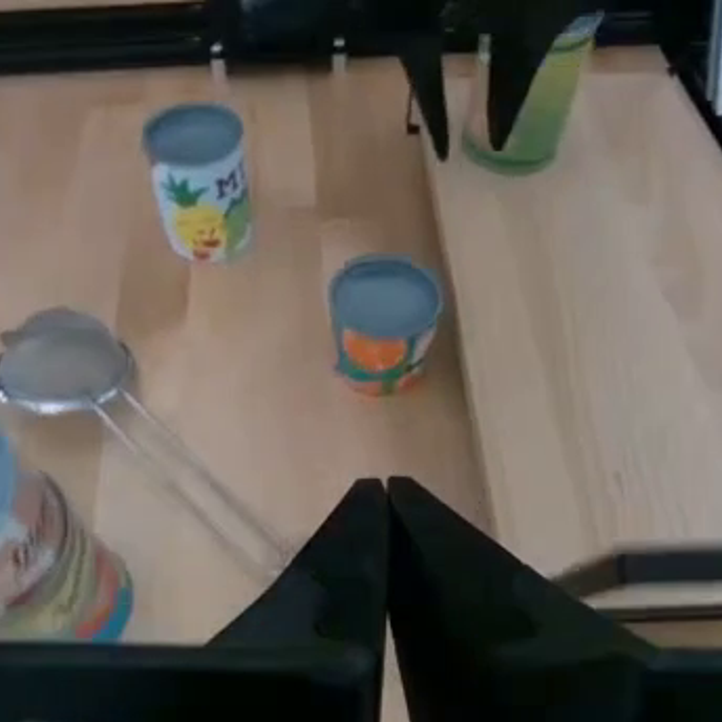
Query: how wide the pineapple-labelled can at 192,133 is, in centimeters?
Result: roughly 5.9 centimeters
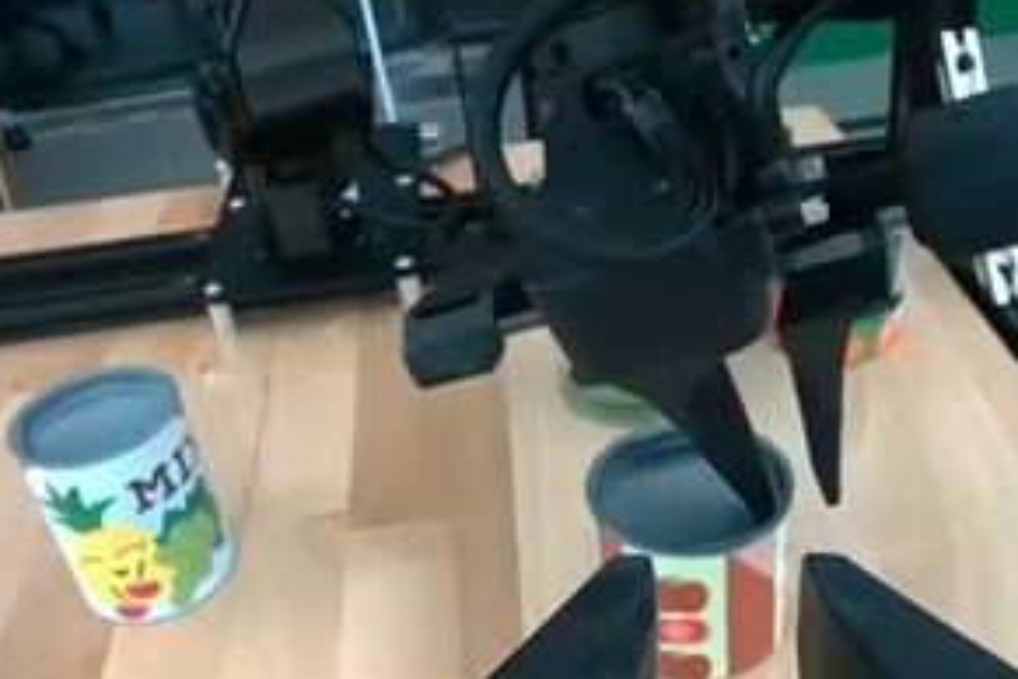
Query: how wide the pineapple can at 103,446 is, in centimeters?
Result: roughly 5.9 centimeters
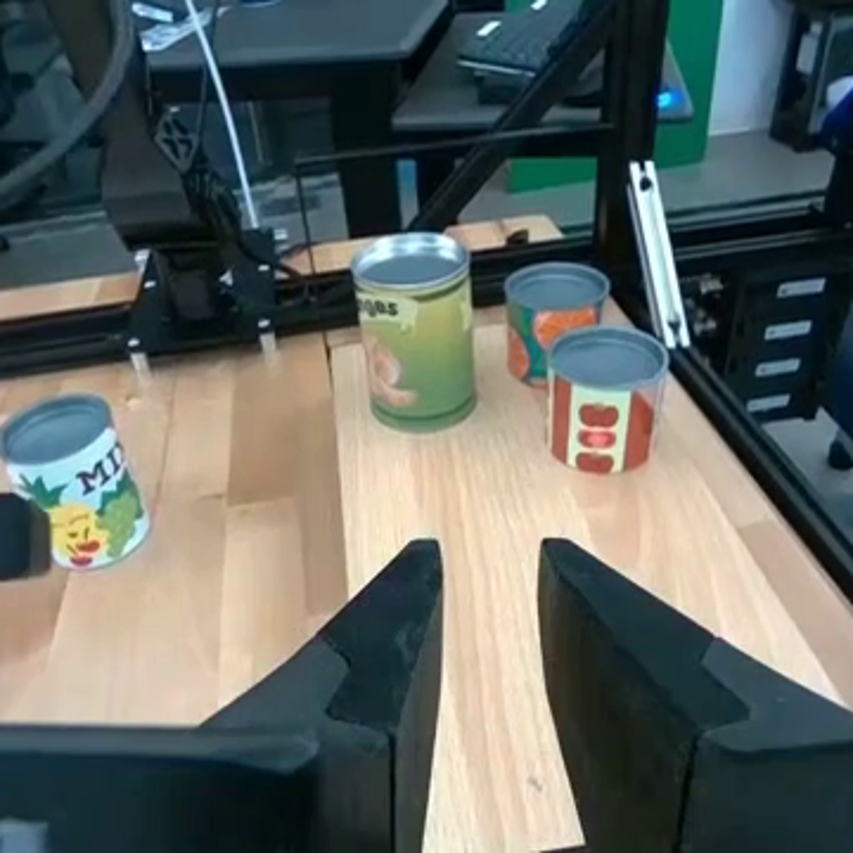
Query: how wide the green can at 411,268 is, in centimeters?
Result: roughly 6.1 centimeters
